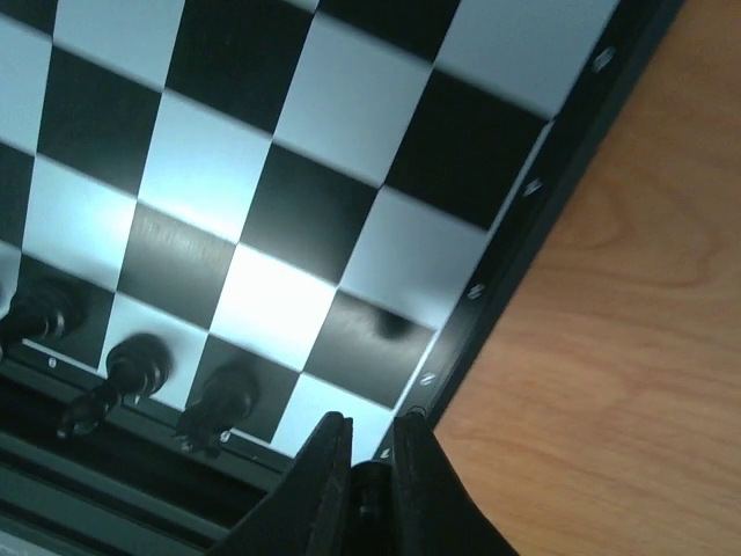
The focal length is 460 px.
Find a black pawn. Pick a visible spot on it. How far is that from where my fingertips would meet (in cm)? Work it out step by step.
Where the fingertips would meet: at (376, 438), depth ≈ 9.5 cm
Black pawn: at (140, 364), depth ≈ 14.0 cm
Forward = object depth - fingertip depth = 14.0 - 9.5 = 4.5 cm
Right of the fingertips ≈ -7.2 cm
Down from the fingertips ≈ -0.7 cm
Total distance = √(forward² + right² + down²) = √(4.5² + (-7.2)² + (-0.7)²) = 8.5 cm
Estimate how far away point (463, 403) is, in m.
0.159
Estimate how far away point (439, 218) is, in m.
0.123
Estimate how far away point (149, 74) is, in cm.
11.8
